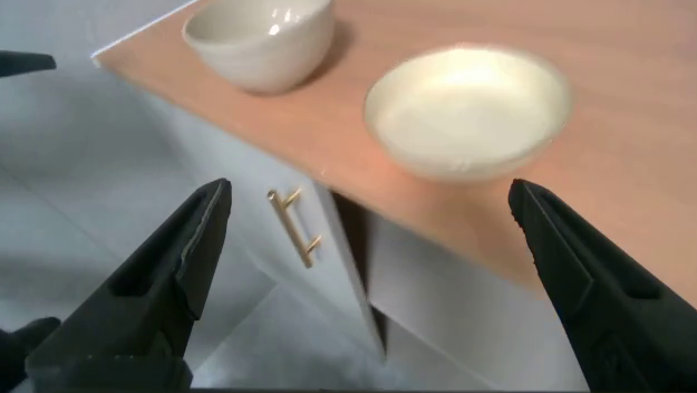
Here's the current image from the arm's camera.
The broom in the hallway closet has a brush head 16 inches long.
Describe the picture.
Two pale bowls sit on a wooden countertop above a light cabinet with a slightly open door, seen between the dark fingers of a gripper.
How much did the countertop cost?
Can't tell from the photo.
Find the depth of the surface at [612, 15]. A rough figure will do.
39 cm
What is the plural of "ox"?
Oxen
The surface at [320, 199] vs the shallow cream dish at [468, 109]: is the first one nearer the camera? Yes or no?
No
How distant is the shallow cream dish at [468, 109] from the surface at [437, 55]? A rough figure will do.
5 cm
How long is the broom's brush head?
The broom's brush head is 16 inches long.
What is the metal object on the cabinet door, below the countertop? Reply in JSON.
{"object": "handle"}
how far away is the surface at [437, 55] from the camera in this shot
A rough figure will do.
31 cm
